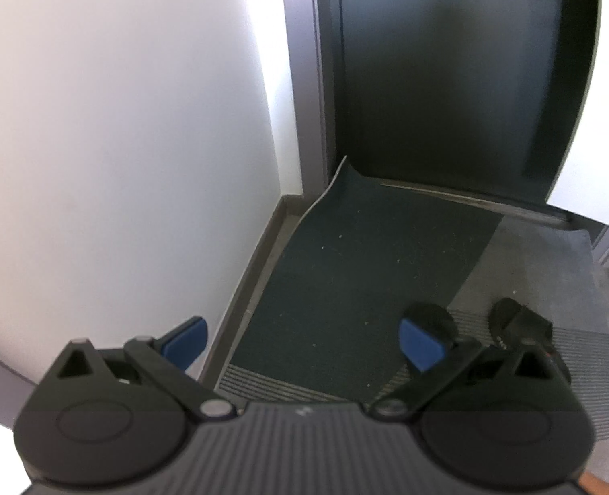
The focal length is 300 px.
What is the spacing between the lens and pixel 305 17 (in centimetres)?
50.9

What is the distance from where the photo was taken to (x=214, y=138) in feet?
1.556

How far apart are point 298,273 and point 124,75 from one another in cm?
55.9

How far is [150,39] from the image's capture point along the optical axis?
0.273 meters

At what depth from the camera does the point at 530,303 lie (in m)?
0.579

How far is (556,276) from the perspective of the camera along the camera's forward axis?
61.2cm

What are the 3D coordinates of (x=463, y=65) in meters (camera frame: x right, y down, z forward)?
(0.407, -0.472, 0.591)

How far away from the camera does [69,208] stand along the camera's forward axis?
22.6 centimetres

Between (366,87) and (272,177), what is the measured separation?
363 mm

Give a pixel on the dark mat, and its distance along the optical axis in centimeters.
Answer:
(348, 285), 67.8 centimeters

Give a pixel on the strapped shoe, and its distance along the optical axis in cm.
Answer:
(521,325), 50.9 cm

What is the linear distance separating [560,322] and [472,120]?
589 millimetres

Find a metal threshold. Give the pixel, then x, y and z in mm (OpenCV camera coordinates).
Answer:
[470, 196], at (524, -164, 840)

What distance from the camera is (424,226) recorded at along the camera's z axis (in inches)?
30.47

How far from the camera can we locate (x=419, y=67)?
641 millimetres

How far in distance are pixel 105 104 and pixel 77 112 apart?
0.131ft

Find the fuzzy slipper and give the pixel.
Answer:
(433, 317)

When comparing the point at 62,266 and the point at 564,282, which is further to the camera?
the point at 564,282

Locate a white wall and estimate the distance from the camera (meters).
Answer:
(127, 164), 0.300 meters

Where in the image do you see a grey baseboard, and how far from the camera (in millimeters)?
(249, 280), 662 millimeters

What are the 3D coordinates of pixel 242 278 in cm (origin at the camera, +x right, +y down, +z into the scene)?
(-13.6, 6.6, 64.6)

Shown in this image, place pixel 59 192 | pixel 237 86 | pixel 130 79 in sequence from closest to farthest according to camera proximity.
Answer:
pixel 59 192 → pixel 130 79 → pixel 237 86

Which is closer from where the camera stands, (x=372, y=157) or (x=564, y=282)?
(x=564, y=282)
